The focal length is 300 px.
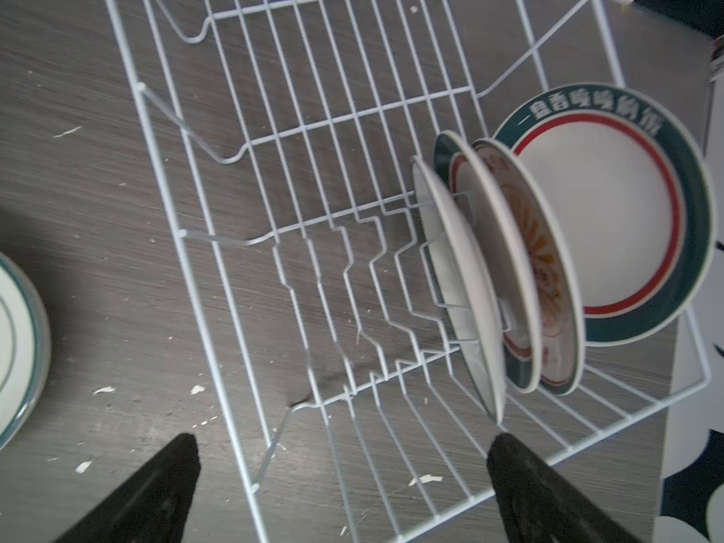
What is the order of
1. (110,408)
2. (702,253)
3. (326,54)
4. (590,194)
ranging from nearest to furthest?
(702,253), (590,194), (110,408), (326,54)

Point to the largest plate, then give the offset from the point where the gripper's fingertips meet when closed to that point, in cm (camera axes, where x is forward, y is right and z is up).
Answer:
(603, 221), offset (10.4, 15.6, 8.1)

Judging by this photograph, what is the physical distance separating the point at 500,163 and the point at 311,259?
17.7cm

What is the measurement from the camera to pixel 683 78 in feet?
1.290

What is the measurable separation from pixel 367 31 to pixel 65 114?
29.3 centimetres

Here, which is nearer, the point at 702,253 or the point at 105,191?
the point at 702,253

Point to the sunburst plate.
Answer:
(537,263)

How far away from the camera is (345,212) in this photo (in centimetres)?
29.5

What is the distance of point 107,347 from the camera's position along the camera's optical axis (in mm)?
259

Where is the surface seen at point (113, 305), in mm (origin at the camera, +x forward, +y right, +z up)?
(262, -222, -28)

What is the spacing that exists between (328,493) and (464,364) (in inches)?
6.94

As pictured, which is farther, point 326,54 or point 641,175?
point 326,54

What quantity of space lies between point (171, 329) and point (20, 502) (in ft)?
0.580

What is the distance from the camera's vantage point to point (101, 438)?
25.4 cm

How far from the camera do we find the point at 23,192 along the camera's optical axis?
0.254m

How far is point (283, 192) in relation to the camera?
11.47 inches

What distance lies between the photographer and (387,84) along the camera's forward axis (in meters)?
0.312

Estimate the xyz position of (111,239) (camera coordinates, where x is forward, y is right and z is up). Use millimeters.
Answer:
(264, -226, 27)

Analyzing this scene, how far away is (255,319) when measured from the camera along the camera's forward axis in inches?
11.11
